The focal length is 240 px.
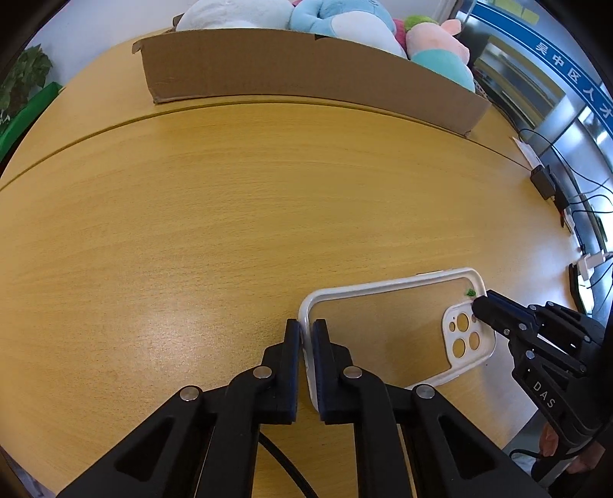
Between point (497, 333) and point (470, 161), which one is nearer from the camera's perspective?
point (497, 333)

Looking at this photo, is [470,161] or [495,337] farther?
[470,161]

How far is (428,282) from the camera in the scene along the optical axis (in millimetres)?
155

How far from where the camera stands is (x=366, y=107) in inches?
9.05

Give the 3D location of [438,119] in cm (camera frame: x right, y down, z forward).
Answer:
(18.4, -19.9, 24.0)

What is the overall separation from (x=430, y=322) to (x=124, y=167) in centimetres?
28.7

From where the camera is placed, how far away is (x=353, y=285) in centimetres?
14.3

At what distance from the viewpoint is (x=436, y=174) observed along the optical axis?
213 millimetres

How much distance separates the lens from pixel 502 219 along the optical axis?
0.707 feet

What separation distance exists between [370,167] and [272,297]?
0.14 meters

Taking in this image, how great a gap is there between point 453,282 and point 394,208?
0.08 m

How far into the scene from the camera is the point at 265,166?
175 millimetres

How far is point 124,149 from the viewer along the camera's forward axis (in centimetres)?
16.6

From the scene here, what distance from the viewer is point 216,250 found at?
14.4 cm

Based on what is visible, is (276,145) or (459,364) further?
(276,145)

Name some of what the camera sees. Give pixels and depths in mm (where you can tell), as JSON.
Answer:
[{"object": "black cable", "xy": [284, 464]}, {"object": "cardboard box", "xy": [307, 73], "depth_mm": 181}]

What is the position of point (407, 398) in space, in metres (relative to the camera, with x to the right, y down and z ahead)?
(0.036, 0.047, 0.068)

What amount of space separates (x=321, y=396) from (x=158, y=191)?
17.6cm
